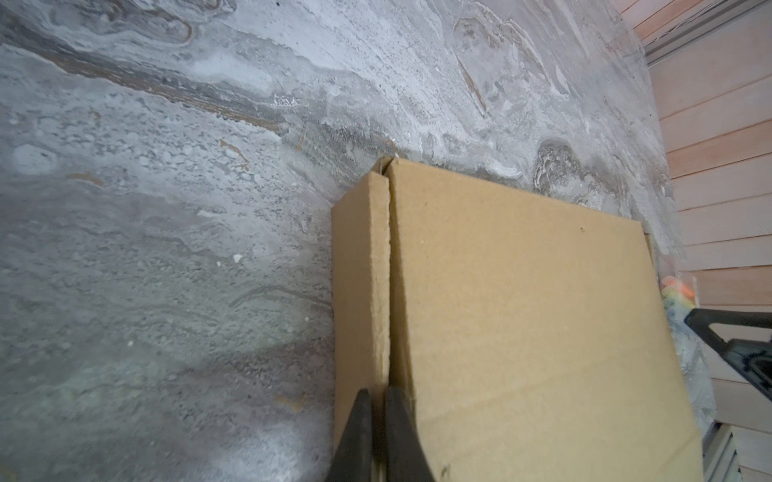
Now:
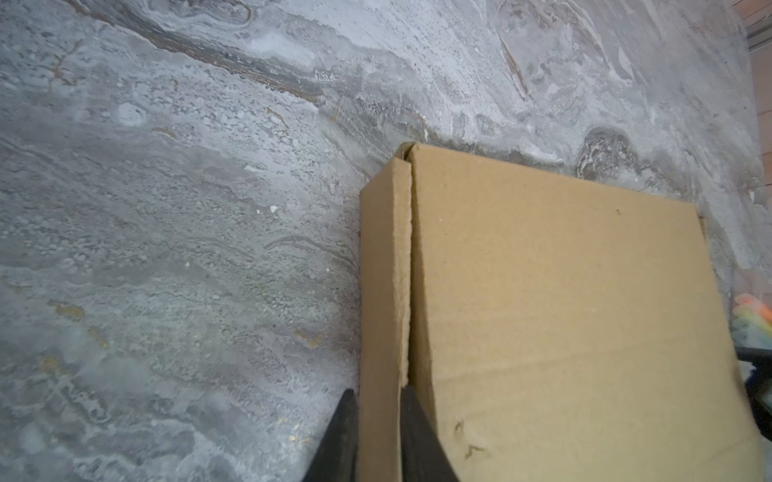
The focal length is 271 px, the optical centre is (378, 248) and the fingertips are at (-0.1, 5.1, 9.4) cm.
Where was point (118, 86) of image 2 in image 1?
[11, 124]
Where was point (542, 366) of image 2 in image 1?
[523, 392]
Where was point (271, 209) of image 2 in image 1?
[234, 258]
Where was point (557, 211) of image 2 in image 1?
[533, 230]
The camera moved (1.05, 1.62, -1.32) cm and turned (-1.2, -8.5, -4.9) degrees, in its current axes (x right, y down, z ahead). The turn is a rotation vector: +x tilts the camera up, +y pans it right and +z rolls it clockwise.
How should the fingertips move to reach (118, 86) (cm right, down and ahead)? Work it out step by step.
In image 1: (11, 124)
Lens distortion: small, but non-square pixels can throw off triangulation
Depth by eye ≈ 12.1 cm
Right of the camera ≈ -11.6 cm
Down from the camera ≈ -6.8 cm
From the fingertips = (right, down, depth) − fingertips = (-11.6, -6.8, 12.1) − (-0.1, 5.1, 9.4) = (-11.5, -11.9, 2.7) cm
Would the fingertips close on that exact spot? no
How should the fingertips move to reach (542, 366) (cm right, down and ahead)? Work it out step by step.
In image 1: (523, 392)
Lens distortion: small
With the camera's turn undone = (523, 392) rotated by (1.2, 8.5, 4.9) degrees = (563, 412)
Parallax in y = 412 − 366 = 46 px
Pixels from centre = 412 − 248 = 164 px
Depth = (focal length × move down − pixels from centre × move ahead) ÷ parallax = (271 × 1.62 − 164 × (-1.32)) ÷ 46 = (439.02 − (-216.48)) ÷ 46 = 655.5 ÷ 46 = 14.2 cm
Right of the camera ≈ 8.6 cm
Down from the camera ≈ 5.8 cm
From the fingertips = (right, down, depth) − fingertips = (8.6, 5.8, 14.2) − (-0.1, 5.1, 9.4) = (8.7, 0.7, 4.8) cm
Would the fingertips close on that exact spot? no
